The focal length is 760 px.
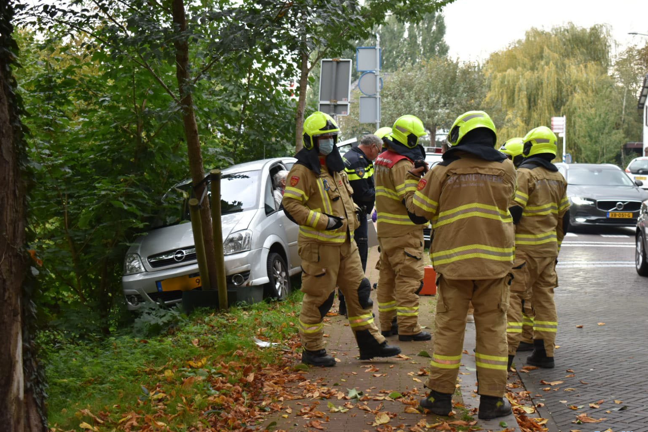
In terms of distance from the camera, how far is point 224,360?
6.12 m

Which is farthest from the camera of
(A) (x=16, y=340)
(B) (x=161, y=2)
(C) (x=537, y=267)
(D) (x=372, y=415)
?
(B) (x=161, y=2)

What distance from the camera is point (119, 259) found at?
351 inches

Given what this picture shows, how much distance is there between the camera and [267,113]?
12845 millimetres

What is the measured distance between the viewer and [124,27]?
764cm

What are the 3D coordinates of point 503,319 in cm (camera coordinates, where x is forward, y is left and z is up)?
(487, -115, -66)

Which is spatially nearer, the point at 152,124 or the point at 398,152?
the point at 398,152

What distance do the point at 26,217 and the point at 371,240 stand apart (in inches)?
288

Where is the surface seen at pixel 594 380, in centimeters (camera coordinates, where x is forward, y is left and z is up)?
(596, -212, -129)

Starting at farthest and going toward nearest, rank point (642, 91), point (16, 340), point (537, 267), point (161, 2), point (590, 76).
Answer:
point (642, 91) → point (590, 76) → point (161, 2) → point (537, 267) → point (16, 340)

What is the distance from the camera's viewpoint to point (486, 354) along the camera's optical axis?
4.85m

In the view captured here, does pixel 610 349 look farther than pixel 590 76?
No

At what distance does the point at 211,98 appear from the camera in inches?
407

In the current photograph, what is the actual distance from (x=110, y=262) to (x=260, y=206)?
6.21 ft

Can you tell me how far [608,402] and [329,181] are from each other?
2.62 metres

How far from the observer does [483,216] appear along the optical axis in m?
4.70

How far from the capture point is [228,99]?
39.6ft

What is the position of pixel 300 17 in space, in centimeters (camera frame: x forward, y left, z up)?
(711, 22, 185)

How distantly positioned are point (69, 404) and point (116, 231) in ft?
12.2

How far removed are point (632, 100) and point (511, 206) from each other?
6034 centimetres

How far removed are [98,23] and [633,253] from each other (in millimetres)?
11285

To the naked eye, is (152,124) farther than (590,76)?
No

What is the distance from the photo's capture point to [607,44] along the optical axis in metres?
48.7
